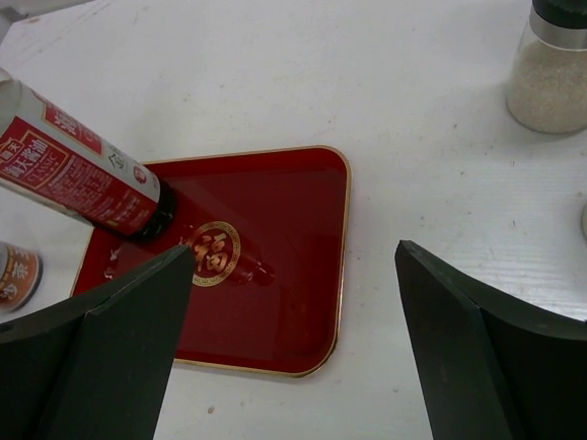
Along the line the hand is pointing, how far ahead of the fingertips does the tray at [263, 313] lie?
A: 1.7 inches
B: 0.8 inches
-> A
Can you confirm the tray lies to the right of the end effector?
A: No
B: Yes
-> A
